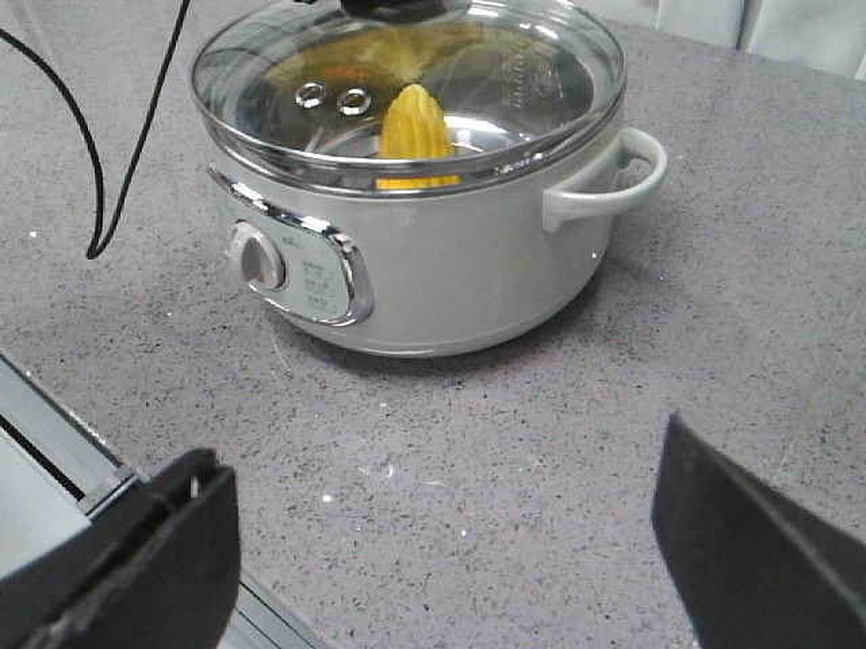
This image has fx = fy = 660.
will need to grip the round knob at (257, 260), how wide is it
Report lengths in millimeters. around 38 mm
